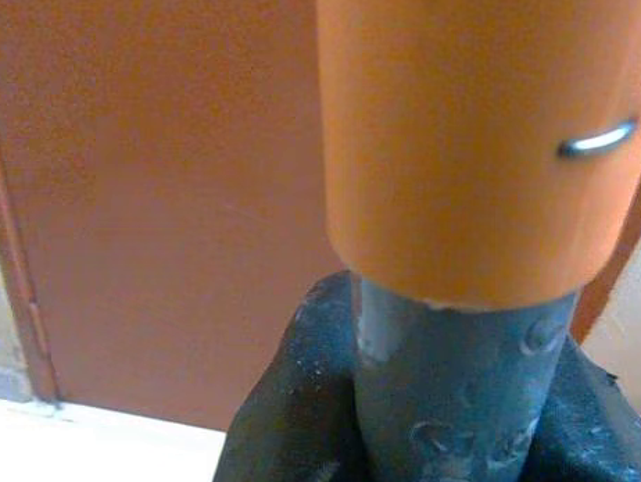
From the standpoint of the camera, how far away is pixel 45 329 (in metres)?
0.92

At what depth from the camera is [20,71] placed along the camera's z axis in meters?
0.70

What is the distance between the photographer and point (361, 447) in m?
0.06

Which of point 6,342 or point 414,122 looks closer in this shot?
point 414,122

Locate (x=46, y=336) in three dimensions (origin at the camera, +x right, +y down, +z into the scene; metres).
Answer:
(-0.437, 0.155, 0.929)

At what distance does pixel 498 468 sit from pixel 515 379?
12 millimetres

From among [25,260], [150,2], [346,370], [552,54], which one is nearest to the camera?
[552,54]

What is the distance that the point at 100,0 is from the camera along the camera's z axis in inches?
25.02

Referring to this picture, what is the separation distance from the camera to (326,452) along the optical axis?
0.06 metres

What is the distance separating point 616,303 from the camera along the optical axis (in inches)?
28.22

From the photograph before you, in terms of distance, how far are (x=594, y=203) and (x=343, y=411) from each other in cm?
3.4

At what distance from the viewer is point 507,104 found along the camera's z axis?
0.149ft

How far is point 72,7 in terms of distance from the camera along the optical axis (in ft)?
2.12

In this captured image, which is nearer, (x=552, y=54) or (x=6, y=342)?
(x=552, y=54)

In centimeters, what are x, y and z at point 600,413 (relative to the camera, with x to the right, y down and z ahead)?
(3.1, 1.9, 5.9)

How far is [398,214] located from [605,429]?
33 mm

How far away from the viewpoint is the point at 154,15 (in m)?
0.63

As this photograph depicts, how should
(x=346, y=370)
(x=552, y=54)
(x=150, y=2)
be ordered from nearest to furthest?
(x=552, y=54) < (x=346, y=370) < (x=150, y=2)

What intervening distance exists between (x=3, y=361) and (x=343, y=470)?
1072 mm

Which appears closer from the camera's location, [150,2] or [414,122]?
[414,122]

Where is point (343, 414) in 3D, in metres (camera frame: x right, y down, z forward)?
(0.003, 0.019, 0.062)

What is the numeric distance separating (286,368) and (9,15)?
734 millimetres

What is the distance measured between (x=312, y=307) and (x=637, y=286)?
2.458 ft
